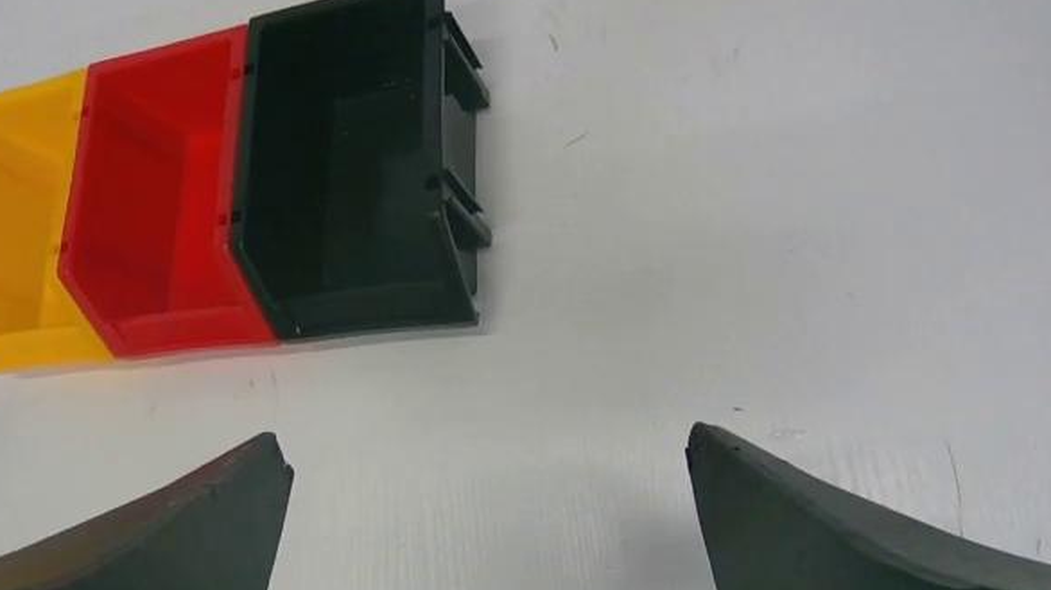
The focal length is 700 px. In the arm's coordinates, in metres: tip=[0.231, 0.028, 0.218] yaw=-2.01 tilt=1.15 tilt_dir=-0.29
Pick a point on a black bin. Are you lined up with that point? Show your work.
Black bin: at (357, 216)
Where the gripper would land if lowered vertically: (633, 493)
Error right in the image ≈ -0.155 m
Error up in the image ≈ 0.167 m
Image right, in the arm's axes = (cos(yaw), sin(yaw)) = (cos(-2.01), sin(-2.01)) = (-0.425, -0.905)
Image up, in the arm's axes = (-sin(yaw), cos(yaw)) = (0.905, -0.425)
Move = error right · image right + error up · image up = -0.155 · (-0.425, -0.905) + 0.167 · (0.905, -0.425) = (0.217, 0.069) m
Target = tip + move = (0.231, 0.028) + (0.217, 0.069) = (0.448, 0.097) m
Distance to move = √(0.217² + 0.069²) = 0.228 m
Lined up (within 0.02 m)? 0.228 ≥ 0.02, so no
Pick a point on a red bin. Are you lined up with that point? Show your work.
Red bin: at (146, 264)
Where the gripper would land if lowered vertically: (633, 493)
Error right in the image ≈ -0.297 m
Error up in the image ≈ 0.149 m
Image right, in the arm's axes = (cos(yaw), sin(yaw)) = (cos(-2.01), sin(-2.01)) = (-0.425, -0.905)
Image up, in the arm's axes = (-sin(yaw), cos(yaw)) = (0.905, -0.425)
Move = error right · image right + error up · image up = -0.297 · (-0.425, -0.905) + 0.149 · (0.905, -0.425) = (0.261, 0.205) m
Target = tip + move = (0.231, 0.028) + (0.261, 0.205) = (0.492, 0.233) m
Distance to move = √(0.261² + 0.205²) = 0.332 m
Lined up (within 0.02 m)? 0.332 ≥ 0.02, so no
